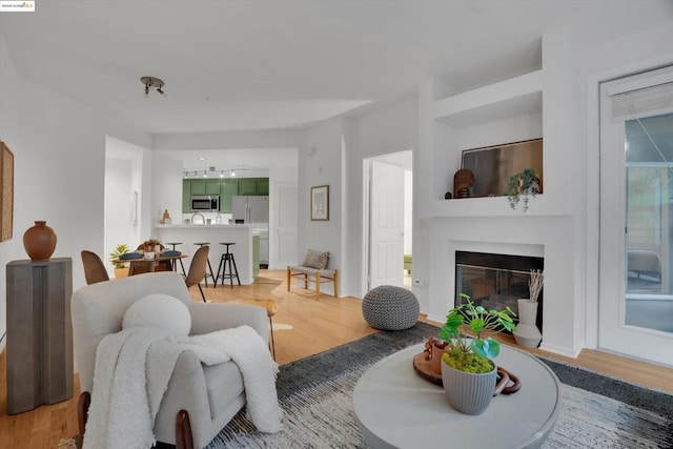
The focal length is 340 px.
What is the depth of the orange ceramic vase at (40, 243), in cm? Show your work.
Opposite edges: (39, 220), (39, 260)
Real size ~ 24.8 cm
Apparent size = 260 - 220 = 40 px
Distance from the camera = focal length * real size / apparent size = 340 * 24.8 / 40 = 210.8 cm
